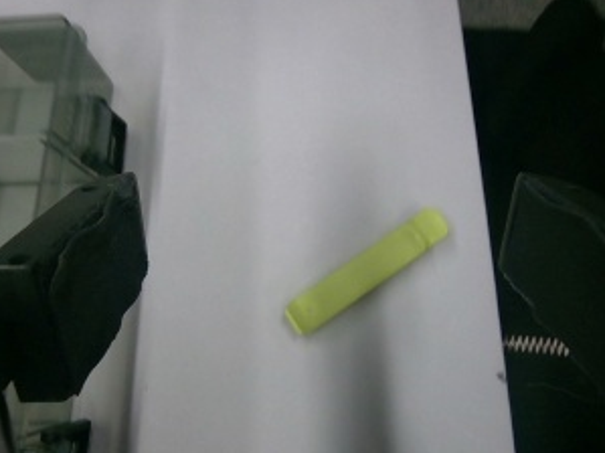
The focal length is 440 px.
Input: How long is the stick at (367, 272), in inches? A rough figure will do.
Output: I make the stick at (367, 272) about 3 in.
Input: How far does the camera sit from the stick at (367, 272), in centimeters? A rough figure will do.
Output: Its depth is about 16 cm.
